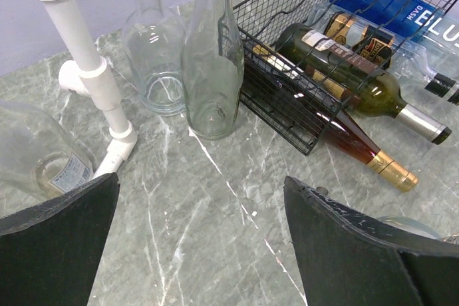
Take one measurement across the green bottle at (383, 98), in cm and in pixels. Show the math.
Real size ~ 29.0 cm
Edge pixels: (282, 33), (445, 139)
Size in the image = sqrt((445 - 282)**2 + (139 - 33)**2) = 194 px
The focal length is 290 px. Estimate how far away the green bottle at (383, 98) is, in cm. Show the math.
Depth = focal length * real size / size in the image = 290 * 29.0 / 194 = 43.4 cm
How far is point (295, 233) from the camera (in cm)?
13.0
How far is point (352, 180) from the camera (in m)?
0.440
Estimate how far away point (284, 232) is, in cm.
40.5
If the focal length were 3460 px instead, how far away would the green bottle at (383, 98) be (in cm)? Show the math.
Depth = focal length * real size / size in the image = 3460 * 29.0 / 194 = 517.2 cm
